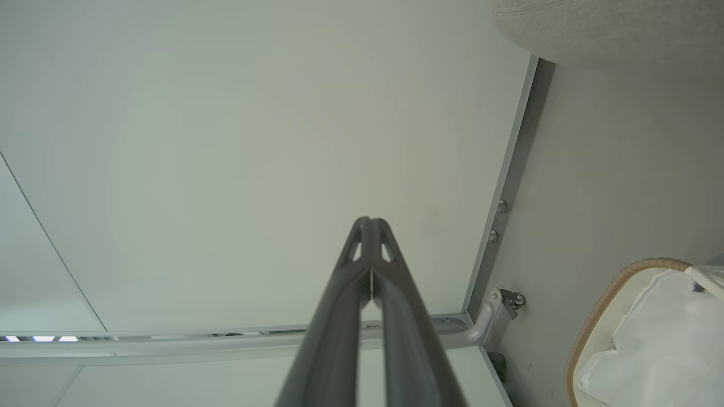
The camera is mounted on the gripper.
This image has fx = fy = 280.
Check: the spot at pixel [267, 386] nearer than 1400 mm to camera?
Yes
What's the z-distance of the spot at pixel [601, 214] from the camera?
507 mm
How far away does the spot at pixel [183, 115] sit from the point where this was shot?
571 mm
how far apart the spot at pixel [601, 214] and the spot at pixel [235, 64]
764 mm
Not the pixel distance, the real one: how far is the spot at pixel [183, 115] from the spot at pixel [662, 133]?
851 mm
